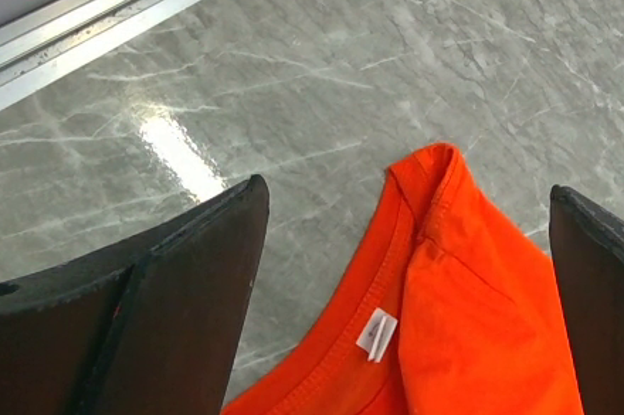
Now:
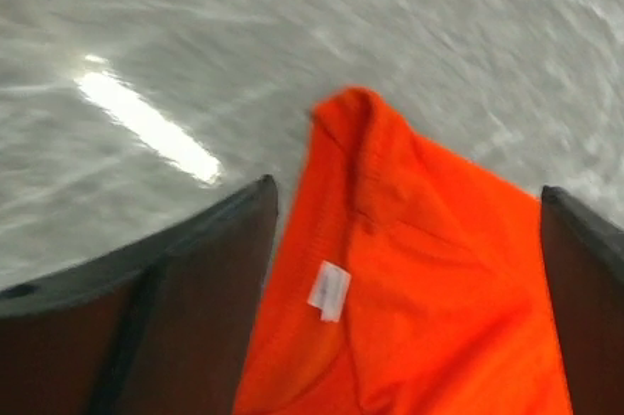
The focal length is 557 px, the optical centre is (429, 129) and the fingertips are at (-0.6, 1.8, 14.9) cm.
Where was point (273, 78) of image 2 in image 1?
[360, 136]
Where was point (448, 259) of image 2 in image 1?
[496, 308]
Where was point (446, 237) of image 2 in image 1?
[496, 286]
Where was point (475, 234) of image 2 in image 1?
[522, 295]
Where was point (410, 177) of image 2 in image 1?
[473, 220]
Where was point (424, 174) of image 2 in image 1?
[484, 225]
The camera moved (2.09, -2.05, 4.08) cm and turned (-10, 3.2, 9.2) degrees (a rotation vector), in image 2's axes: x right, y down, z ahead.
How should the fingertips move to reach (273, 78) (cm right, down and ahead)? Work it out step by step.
In image 1: (360, 136)
Lens distortion: small
With the camera's turn undone = (360, 136) rotated by (10, -3.2, -9.2) degrees = (321, 52)
Parallax in x = 321 - 273 = 48 px
Pixels from centre = 321 - 429 = -108 px
Depth = (focal length · move right - pixels from centre · move ahead) / parallax = (557 · 2.09 - (-108) · 4.08) / 48 = (1164.13 - (-440.64)) / 48 = 1604.77 / 48 = 33.4 cm
Right of the camera = (x - centre x) · depth / focal length = (273 - 429) · 33.4 / 557 = -9.4 cm
Down from the camera = (y - centre y) · depth / focal length = (78 - 129) · 33.4 / 557 = -3.1 cm
Offset = (right, down, depth) - fingertips = (-9.4, -3.1, 33.4) - (-0.6, 1.8, 14.9) = (-8.8, -4.9, 18.5) cm
If I closed now, would that point be between the fingertips? no
